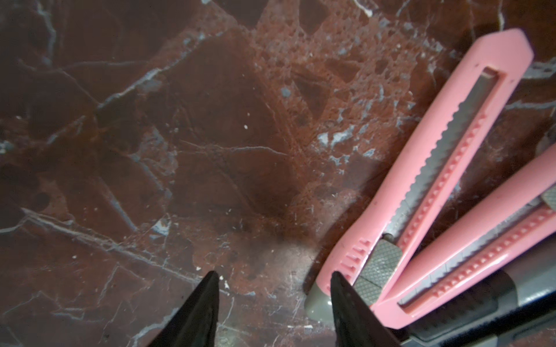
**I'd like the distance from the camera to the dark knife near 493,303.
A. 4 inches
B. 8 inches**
A. 4 inches

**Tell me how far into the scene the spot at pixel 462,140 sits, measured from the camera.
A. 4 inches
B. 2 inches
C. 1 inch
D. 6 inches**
A. 4 inches

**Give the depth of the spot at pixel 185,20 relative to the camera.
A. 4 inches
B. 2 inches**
A. 4 inches

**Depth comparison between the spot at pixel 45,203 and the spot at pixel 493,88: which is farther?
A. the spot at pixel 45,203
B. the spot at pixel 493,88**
A. the spot at pixel 45,203

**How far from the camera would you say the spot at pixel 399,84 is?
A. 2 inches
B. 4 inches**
B. 4 inches

